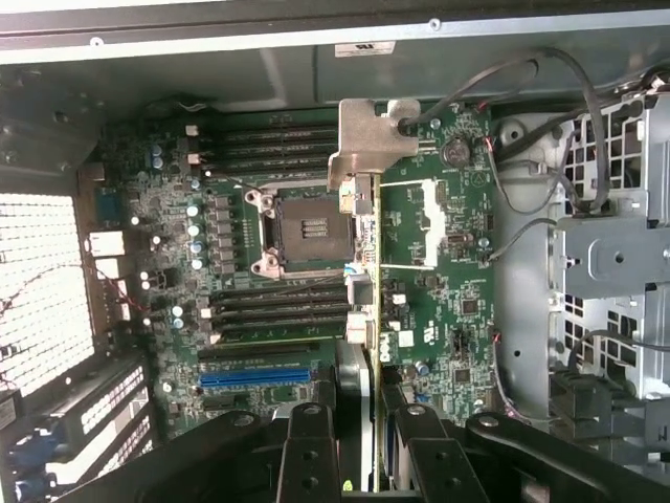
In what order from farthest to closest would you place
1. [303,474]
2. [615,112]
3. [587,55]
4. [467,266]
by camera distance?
[467,266]
[615,112]
[587,55]
[303,474]

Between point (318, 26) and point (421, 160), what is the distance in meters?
0.171

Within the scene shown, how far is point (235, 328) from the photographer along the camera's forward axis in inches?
12.80

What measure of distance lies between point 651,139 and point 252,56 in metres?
0.241

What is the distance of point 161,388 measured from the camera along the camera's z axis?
13.24 inches

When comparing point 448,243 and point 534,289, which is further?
point 534,289

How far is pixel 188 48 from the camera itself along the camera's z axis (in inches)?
6.57

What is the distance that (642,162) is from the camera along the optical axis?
0.255m

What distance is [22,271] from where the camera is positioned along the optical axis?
0.229 meters

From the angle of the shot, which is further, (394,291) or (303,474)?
(394,291)

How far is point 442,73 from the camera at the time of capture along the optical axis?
0.840 feet

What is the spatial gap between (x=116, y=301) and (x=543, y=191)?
0.353 metres

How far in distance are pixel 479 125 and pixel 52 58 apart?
0.276 meters

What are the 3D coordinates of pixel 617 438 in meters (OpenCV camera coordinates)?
(0.188, 0.121, 0.271)

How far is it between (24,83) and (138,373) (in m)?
0.209

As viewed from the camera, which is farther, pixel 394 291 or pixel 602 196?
pixel 394 291

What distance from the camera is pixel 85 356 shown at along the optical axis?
0.928 ft

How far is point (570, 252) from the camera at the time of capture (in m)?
0.251

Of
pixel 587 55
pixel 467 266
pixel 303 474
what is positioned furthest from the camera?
pixel 467 266

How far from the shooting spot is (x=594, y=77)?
0.284 meters

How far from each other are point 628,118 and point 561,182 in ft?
0.236

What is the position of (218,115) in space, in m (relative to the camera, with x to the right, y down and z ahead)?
(-0.088, -0.107, 0.313)

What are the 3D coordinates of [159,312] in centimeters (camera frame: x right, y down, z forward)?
(-13.9, 4.5, 32.8)
